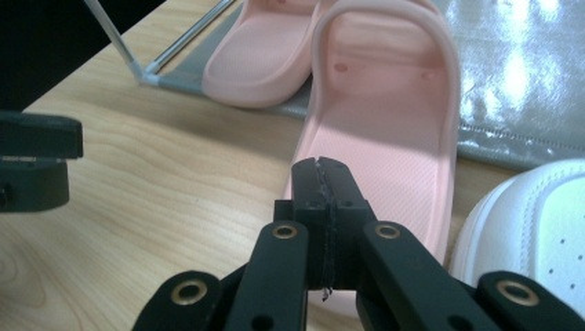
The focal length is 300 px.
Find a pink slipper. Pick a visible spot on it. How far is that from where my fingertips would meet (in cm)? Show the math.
Where the fingertips would meet: pixel (315, 182), depth ≈ 11.2 cm
Pink slipper: pixel (382, 117), depth ≈ 18.5 cm
Ahead = object depth - fingertip depth = 18.5 - 11.2 = 7.3 cm
Right of the fingertips ≈ 4.8 cm
Down from the fingertips ≈ -3.5 cm
Total distance = √(ahead² + right² + down²) = √(7.3² + 4.8² + (-3.5)²) = 9.4 cm
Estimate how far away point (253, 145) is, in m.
0.24
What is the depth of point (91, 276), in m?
0.20
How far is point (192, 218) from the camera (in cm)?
21.0
